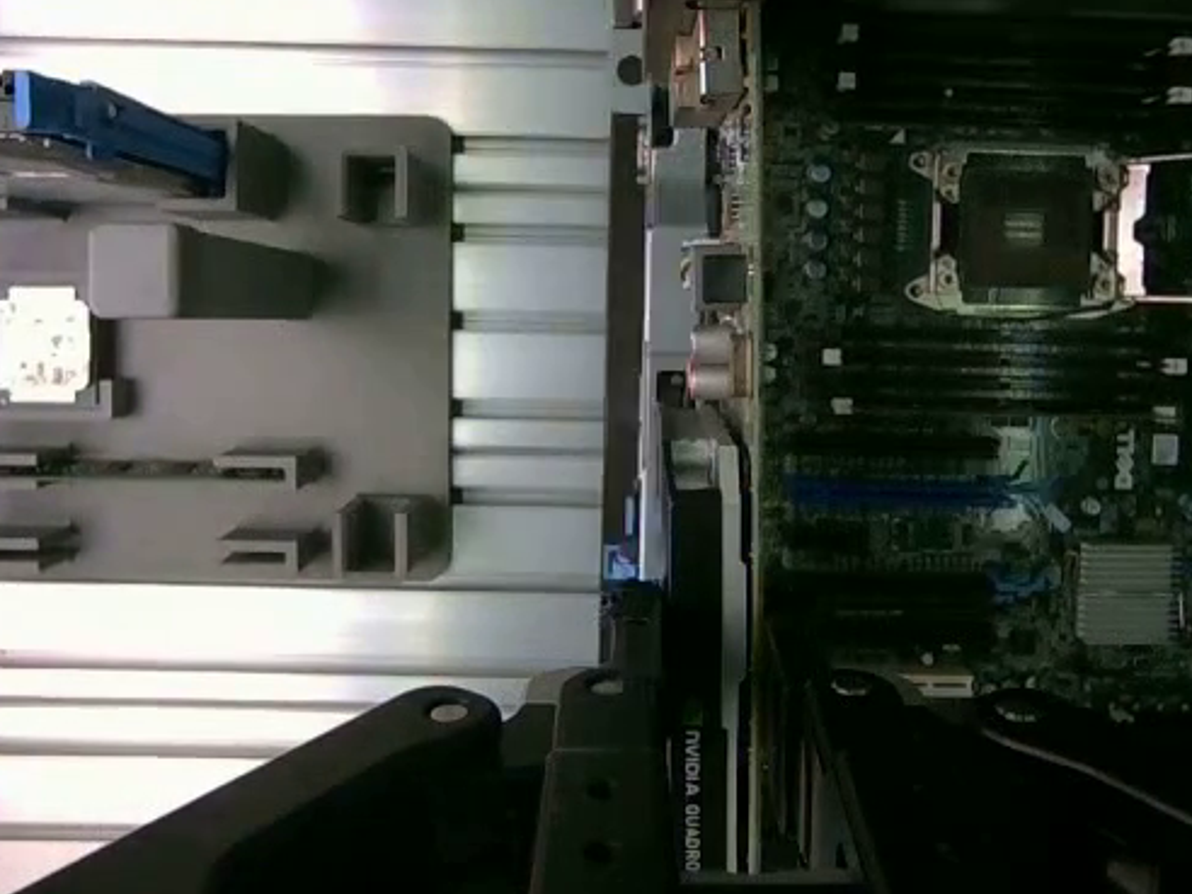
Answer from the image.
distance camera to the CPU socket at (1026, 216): 41 cm
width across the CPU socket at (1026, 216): 8 cm
